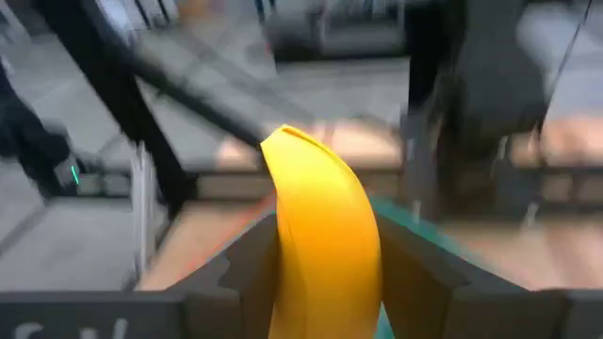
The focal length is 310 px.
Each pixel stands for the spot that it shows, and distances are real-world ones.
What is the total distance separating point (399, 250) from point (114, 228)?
0.46 m

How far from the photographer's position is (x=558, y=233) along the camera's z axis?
29.7 cm

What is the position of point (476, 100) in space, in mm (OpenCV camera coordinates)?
(145, -59, 250)

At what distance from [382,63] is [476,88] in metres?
0.40

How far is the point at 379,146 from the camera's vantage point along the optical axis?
43.8cm

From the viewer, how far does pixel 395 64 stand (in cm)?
61.0

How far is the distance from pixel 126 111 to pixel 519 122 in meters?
0.38

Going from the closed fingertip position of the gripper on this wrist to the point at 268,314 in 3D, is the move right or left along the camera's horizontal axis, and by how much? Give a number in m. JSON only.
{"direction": "left", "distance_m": 0.019}

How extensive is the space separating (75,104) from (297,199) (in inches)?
137.91

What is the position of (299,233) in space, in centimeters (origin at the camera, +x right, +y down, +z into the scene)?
(0.0, 1.7, 8.4)

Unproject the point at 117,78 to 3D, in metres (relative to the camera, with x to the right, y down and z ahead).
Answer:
(-0.184, -0.095, 0.306)

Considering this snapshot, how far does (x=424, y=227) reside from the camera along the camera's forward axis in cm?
32.9

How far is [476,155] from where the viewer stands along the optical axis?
0.30 m

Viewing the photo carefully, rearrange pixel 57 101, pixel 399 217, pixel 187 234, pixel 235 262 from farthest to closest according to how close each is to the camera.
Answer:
1. pixel 57 101
2. pixel 187 234
3. pixel 399 217
4. pixel 235 262

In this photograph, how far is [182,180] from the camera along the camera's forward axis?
40.9 cm

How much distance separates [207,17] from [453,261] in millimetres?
4645

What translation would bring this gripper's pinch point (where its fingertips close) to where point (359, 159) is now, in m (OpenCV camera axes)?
(0.071, -0.036, 0.310)

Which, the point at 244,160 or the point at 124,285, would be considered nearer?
the point at 124,285

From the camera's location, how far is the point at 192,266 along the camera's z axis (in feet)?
1.16

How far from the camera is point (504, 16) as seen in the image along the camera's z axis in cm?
23.7

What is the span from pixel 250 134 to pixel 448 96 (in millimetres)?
194

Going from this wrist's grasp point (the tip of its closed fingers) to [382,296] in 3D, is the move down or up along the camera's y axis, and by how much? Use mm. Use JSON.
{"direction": "down", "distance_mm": 19}

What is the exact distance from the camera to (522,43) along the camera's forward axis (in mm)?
238

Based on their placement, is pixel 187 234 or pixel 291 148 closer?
pixel 291 148

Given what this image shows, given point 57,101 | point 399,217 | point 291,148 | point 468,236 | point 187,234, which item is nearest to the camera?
point 291,148

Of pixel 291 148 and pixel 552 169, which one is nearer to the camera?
pixel 291 148

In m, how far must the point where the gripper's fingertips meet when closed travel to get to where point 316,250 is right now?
0.03
